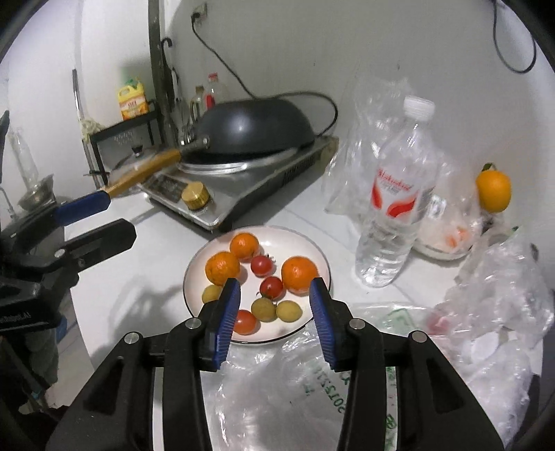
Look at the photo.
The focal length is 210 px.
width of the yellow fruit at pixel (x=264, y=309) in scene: 3.0 centimetres.
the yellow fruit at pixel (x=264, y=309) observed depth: 21.3 centimetres.
